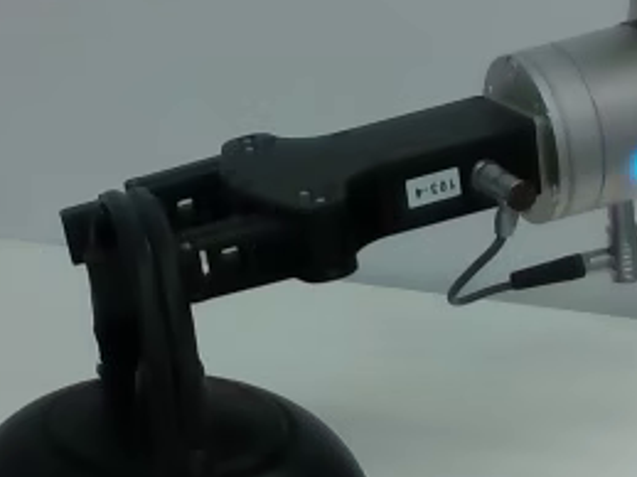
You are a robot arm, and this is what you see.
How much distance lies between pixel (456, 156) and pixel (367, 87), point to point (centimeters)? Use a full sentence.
Pixel (456, 156) and pixel (367, 87) are 38.1 cm apart.

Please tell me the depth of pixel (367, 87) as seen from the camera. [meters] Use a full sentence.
Looking through the camera, pixel (367, 87) is about 0.822 m away.

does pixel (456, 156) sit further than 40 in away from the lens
No

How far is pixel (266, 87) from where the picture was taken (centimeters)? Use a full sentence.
The depth of pixel (266, 87) is 83.2 cm.

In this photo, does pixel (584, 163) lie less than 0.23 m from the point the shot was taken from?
No

